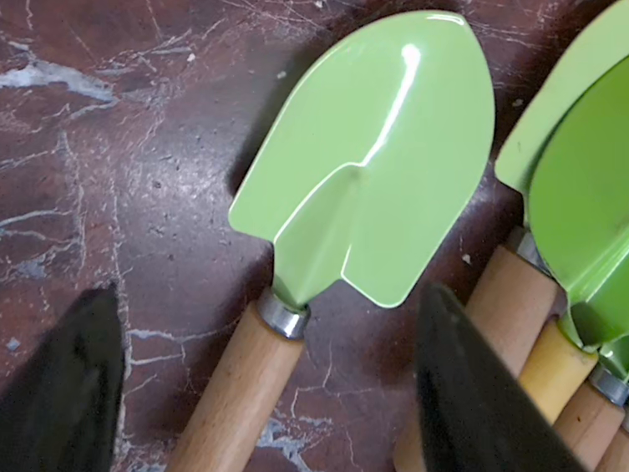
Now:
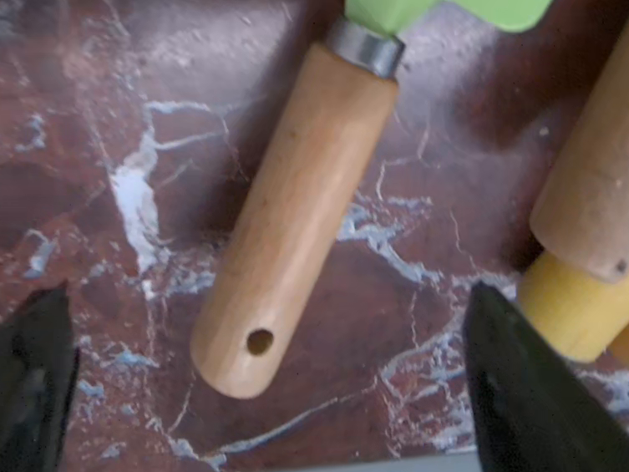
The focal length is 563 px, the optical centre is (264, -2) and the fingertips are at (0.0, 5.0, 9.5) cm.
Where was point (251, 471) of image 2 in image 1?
out of view
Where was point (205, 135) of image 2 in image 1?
[168, 357]
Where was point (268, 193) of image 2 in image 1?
[206, 415]
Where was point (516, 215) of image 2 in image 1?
[395, 439]
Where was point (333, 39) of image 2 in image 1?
[262, 304]
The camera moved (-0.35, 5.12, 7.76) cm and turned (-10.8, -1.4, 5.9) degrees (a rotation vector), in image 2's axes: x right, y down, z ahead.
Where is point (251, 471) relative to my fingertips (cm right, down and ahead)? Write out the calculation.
In image 1: out of view, so can't triangulate
Estimated depth ≈ 20.1 cm
Right of the camera ≈ -0.5 cm
Down from the camera ≈ 15.9 cm
From the fingertips = (right, down, depth) - fingertips = (-0.5, 15.9, 20.1) - (0.0, 5.0, 9.5) = (-0.5, 10.9, 10.6) cm
Between the fingers? no
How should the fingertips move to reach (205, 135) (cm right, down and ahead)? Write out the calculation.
In image 1: (168, 357)
Lens distortion: small, but non-square pixels can throw off triangulation
Estimated depth ≈ 15.0 cm
Right of the camera ≈ -1.6 cm
Down from the camera ≈ 3.4 cm
From the fingertips = (right, down, depth) - fingertips = (-1.6, 3.4, 15.0) - (0.0, 5.0, 9.5) = (-1.6, -1.6, 5.5) cm
Between the fingers? no
